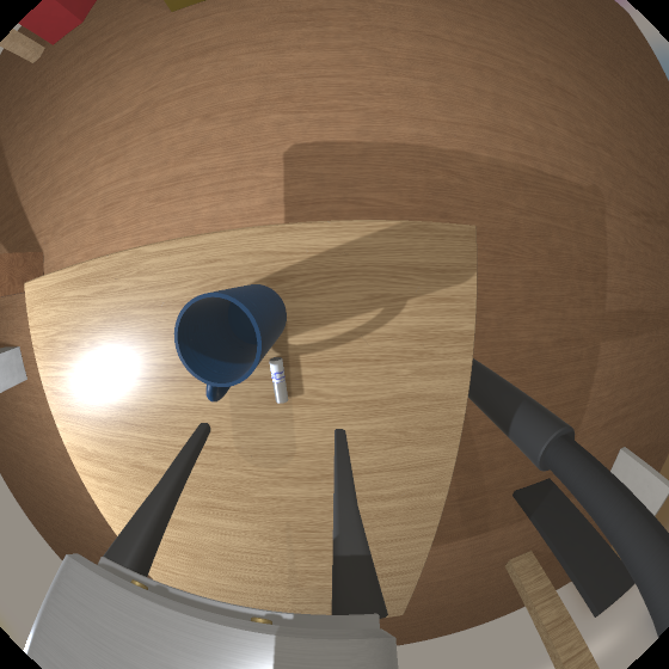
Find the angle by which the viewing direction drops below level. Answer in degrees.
77
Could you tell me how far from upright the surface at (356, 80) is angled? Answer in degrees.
90
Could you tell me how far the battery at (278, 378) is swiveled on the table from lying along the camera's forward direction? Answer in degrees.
0
